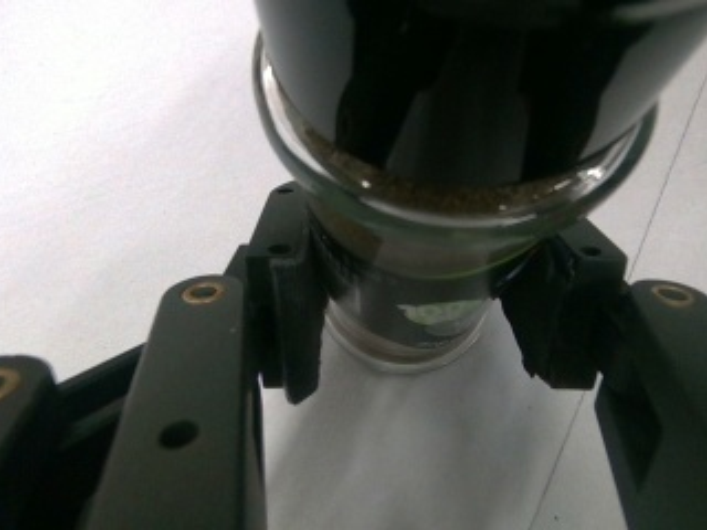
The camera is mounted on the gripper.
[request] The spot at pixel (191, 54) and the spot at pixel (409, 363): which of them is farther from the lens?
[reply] The spot at pixel (191, 54).
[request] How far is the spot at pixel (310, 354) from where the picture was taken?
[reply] 7.1 cm.
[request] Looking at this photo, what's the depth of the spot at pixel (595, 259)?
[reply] 6.0 cm.
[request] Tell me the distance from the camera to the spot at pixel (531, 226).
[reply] 4.1 cm.
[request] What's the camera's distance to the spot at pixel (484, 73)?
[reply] 2.9 cm.
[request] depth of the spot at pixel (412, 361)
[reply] 9.9 cm.
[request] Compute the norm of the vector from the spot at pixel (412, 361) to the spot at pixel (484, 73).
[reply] 7.7 cm.
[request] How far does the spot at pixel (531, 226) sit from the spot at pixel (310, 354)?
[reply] 4.1 cm.
